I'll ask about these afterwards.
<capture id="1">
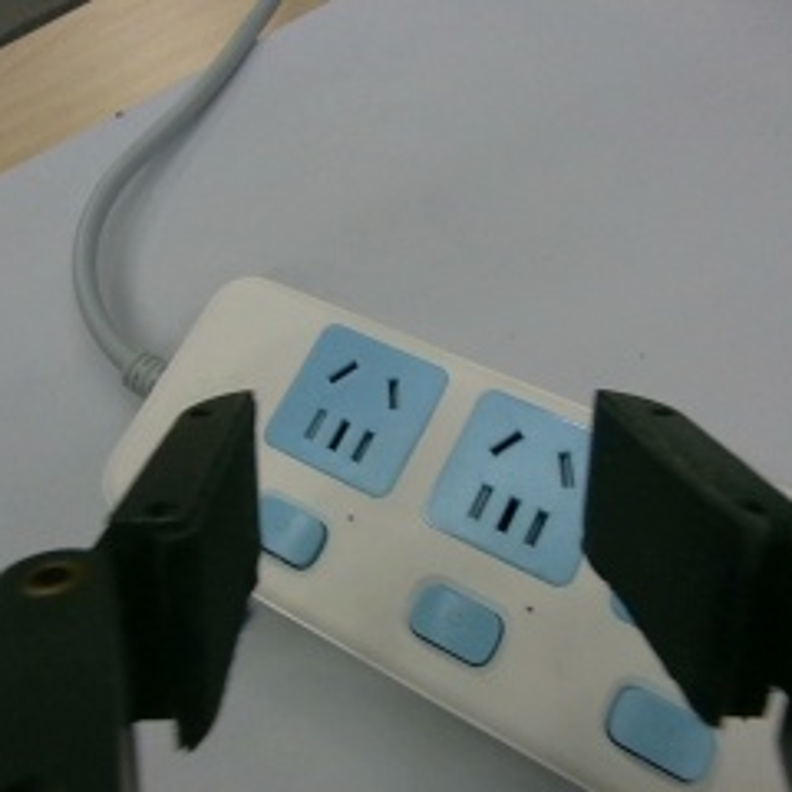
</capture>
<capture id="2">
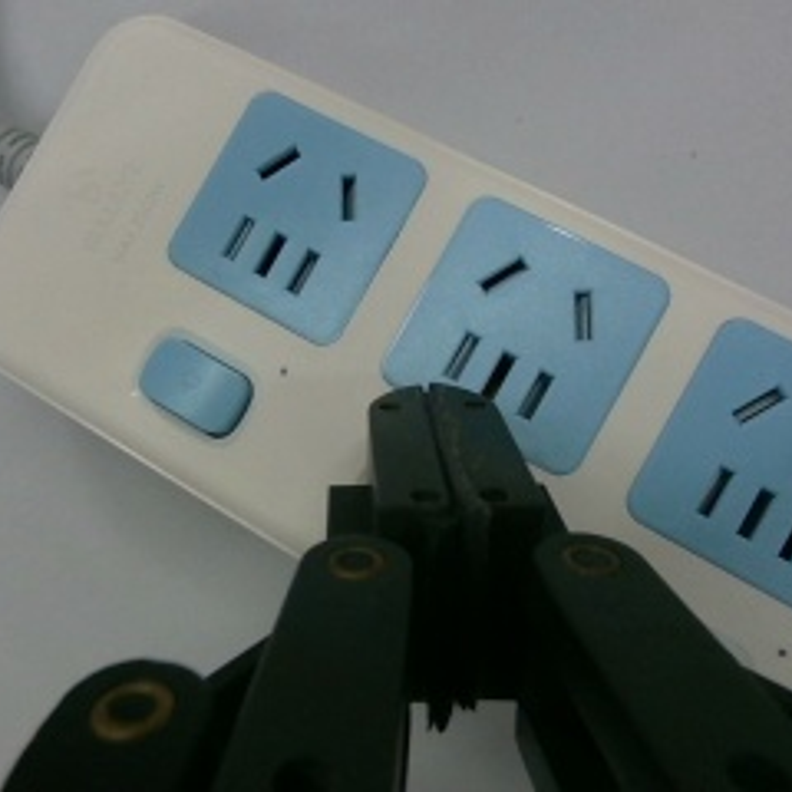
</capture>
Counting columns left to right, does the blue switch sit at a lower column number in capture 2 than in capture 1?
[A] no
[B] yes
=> [B]
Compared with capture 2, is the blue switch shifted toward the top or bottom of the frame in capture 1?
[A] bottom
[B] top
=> [A]
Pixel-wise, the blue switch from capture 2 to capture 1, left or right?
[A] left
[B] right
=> [B]
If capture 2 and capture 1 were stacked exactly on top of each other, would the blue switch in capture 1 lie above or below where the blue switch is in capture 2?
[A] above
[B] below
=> [B]
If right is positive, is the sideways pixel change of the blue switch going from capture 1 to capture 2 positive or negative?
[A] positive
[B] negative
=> [B]
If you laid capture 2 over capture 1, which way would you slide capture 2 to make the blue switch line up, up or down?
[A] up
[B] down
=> [B]
